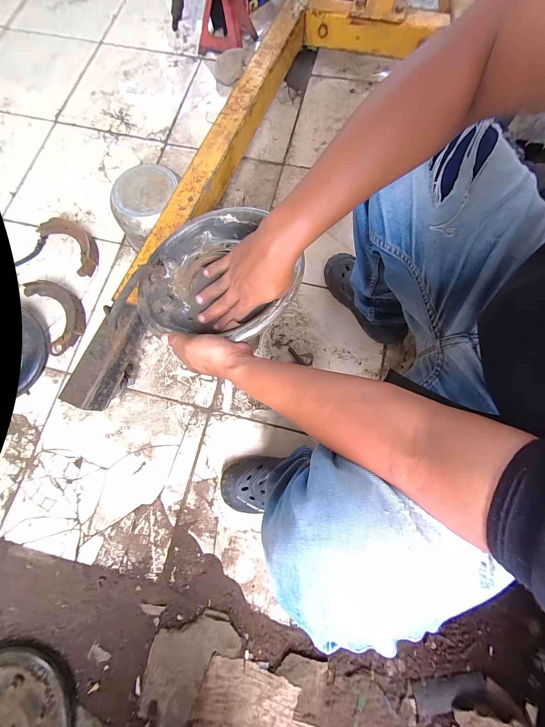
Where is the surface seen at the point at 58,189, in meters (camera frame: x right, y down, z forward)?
(-0.658, -0.534, 0.793)

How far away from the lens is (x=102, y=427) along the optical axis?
64.8 cm

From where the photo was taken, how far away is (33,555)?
0.579 meters

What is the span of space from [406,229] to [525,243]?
13.5 centimetres

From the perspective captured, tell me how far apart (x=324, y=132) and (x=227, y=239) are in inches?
28.82

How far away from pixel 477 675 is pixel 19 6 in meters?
2.365

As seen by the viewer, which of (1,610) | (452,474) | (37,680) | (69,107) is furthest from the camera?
(69,107)

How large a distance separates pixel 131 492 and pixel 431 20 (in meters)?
1.481

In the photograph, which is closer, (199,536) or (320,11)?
(199,536)

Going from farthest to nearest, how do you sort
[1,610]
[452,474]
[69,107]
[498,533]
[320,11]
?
1. [69,107]
2. [320,11]
3. [1,610]
4. [452,474]
5. [498,533]

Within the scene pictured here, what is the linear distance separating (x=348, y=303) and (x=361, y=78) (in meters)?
0.878

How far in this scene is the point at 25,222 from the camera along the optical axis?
0.774m

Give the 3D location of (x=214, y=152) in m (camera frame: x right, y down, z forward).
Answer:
(-0.143, -0.520, 0.639)

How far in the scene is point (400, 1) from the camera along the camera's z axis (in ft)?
3.286

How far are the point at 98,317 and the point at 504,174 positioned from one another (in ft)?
2.789

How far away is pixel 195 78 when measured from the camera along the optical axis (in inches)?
35.48

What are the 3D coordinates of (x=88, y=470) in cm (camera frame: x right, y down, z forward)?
(-44.5, 25.8, 62.5)

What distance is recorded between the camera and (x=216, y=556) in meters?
0.588

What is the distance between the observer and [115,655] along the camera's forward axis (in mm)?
543

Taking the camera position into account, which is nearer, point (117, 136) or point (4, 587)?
point (4, 587)

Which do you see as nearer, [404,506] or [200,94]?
[404,506]

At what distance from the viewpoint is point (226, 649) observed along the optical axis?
1.750 ft

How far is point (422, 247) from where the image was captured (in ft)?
1.128
